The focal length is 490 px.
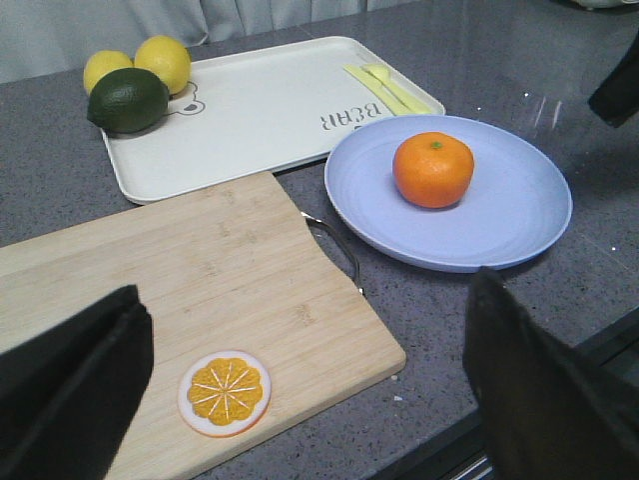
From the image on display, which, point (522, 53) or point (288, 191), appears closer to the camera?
point (288, 191)

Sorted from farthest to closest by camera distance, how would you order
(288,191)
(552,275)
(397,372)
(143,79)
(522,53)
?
(522,53)
(143,79)
(288,191)
(552,275)
(397,372)

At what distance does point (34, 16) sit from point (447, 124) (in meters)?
0.530

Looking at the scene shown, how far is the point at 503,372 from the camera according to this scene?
0.294ft

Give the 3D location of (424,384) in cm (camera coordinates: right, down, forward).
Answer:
(7.2, 11.4, 33.7)

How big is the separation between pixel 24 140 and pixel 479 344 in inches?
23.29

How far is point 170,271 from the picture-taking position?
1.288 ft

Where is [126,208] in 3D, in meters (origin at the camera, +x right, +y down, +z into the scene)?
(-0.185, -0.009, 0.469)

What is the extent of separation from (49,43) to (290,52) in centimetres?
32.1

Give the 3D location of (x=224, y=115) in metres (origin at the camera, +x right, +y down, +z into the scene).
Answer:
(-0.116, -0.123, 0.593)

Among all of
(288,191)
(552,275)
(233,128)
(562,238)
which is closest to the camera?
(552,275)

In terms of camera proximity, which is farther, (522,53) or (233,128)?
(522,53)

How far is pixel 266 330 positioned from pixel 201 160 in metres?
0.240

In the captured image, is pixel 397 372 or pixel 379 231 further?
pixel 379 231

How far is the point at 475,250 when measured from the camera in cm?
42.7

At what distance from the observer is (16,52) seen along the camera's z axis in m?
0.638

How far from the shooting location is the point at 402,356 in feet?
1.118

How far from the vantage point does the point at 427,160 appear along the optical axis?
0.436m

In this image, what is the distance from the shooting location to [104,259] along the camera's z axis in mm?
401

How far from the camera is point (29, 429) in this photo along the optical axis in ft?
0.218

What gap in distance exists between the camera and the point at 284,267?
0.400m

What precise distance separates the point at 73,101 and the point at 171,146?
174mm

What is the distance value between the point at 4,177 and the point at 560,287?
536mm
